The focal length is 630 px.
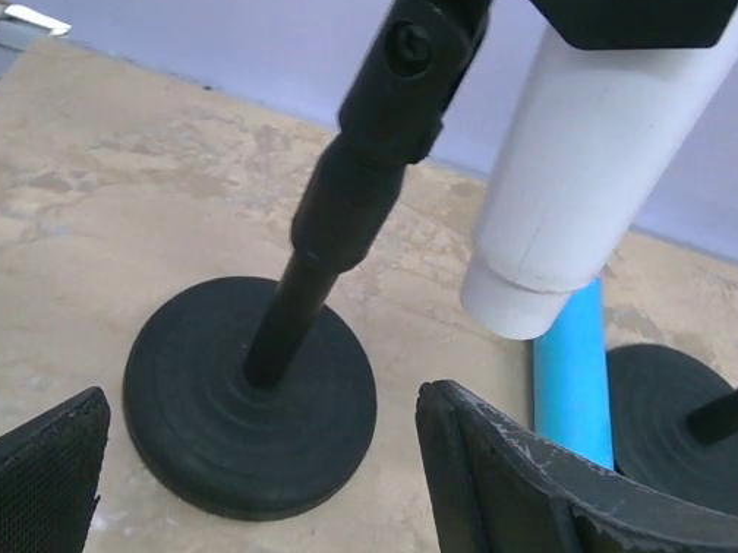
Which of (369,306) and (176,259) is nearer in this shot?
(176,259)

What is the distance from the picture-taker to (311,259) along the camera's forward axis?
18.6cm

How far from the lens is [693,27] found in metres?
0.10

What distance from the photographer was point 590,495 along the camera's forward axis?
0.09 meters

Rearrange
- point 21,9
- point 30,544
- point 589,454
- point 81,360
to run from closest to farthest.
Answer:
point 30,544
point 81,360
point 589,454
point 21,9

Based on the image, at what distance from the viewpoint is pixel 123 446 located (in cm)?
23.8

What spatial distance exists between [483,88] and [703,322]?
0.648 ft

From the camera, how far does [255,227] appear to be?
1.077 ft

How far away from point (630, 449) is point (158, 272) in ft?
0.78

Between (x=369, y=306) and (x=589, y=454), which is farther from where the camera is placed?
(x=369, y=306)

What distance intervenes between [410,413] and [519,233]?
0.17 m

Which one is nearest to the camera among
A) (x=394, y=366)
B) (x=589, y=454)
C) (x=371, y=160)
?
(x=371, y=160)

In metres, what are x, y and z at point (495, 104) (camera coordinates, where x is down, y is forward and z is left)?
(-0.107, 0.405, -0.078)

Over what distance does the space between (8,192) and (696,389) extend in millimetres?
360

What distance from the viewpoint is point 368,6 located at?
366 millimetres

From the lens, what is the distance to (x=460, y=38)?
0.13 m

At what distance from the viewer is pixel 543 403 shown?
301mm

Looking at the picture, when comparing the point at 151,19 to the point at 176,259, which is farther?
the point at 151,19

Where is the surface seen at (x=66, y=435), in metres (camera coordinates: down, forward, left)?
(0.030, 0.114, 0.058)

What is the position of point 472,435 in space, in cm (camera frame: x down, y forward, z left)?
(3.0, 12.0, -1.9)

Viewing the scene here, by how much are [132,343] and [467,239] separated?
203mm

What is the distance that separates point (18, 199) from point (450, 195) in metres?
0.24

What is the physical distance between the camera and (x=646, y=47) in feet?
0.34
